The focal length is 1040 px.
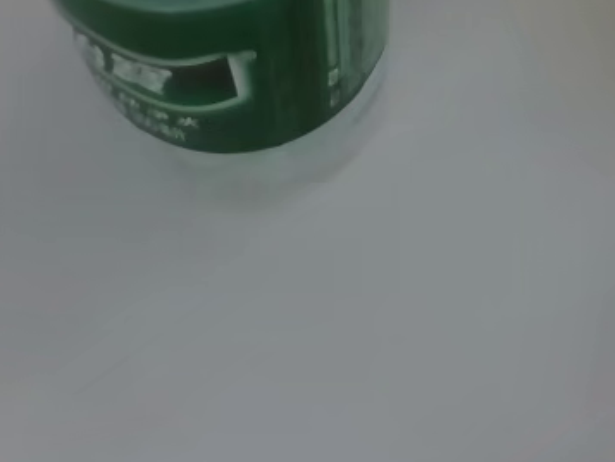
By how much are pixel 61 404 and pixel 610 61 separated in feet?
0.438

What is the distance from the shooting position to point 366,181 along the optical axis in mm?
217

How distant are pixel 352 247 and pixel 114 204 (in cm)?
5.1

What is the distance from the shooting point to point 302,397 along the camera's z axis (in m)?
0.205

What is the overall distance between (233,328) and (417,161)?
52 millimetres

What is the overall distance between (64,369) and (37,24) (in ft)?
0.255

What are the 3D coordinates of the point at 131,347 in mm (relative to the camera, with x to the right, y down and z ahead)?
(-35, 23, 209)

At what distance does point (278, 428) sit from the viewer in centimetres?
20.3

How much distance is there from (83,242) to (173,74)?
0.233ft

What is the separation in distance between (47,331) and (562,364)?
103 mm

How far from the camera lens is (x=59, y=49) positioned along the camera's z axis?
0.230 m

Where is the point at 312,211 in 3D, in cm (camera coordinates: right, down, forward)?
(0.1, -0.4, 21.6)

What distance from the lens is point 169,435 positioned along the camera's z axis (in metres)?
0.204

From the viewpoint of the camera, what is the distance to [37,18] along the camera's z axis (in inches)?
9.15

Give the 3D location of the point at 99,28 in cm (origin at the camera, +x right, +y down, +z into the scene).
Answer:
(-3.0, -2.9, 14.9)

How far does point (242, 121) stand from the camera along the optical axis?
6.70 inches

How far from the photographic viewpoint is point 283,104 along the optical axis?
169mm

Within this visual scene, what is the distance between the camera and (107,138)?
22.3 cm
